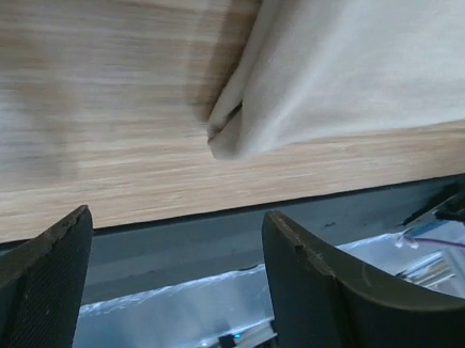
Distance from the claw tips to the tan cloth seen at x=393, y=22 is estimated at 9 centimeters.
